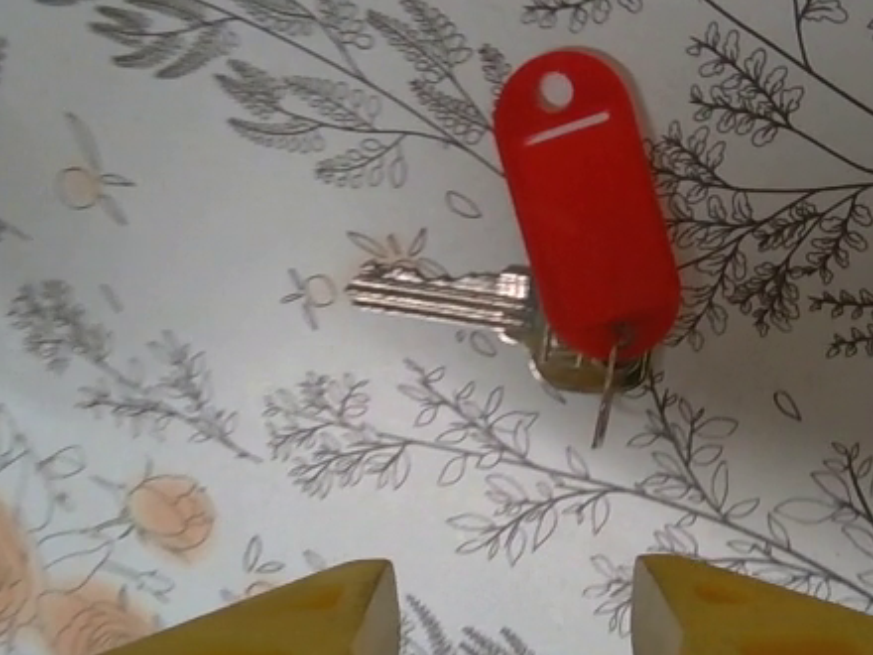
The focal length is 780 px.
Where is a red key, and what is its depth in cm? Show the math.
Pixel: (568, 133)
Edge pixels: (546, 53), (627, 358)
Size in pixels = sqrt((627 - 546)**2 + (358 - 53)**2) = 316 px
Real size ~ 4.9 cm
Distance = focal length * real size / size in pixels = 780 * 4.9 / 316 = 12.1 cm
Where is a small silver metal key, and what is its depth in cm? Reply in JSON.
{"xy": [489, 298], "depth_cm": 13.0}
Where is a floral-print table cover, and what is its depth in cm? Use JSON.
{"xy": [189, 64], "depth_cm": 13.6}
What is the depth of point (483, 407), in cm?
13.4
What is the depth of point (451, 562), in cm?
14.1
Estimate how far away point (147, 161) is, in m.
0.141
